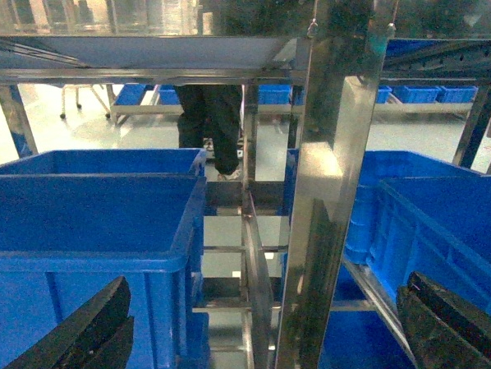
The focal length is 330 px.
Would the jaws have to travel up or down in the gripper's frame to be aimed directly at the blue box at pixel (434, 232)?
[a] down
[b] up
a
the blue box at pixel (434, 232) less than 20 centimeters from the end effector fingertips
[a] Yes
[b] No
b
